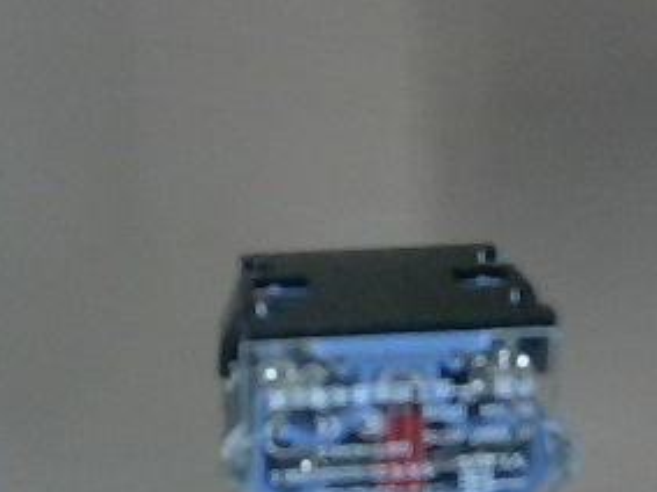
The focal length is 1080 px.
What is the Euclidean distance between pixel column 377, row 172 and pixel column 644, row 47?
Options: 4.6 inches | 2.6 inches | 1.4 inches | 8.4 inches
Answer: 2.6 inches
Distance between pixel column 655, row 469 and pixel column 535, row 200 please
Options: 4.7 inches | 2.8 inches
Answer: 2.8 inches
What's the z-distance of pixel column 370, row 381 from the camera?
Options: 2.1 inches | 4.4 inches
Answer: 4.4 inches
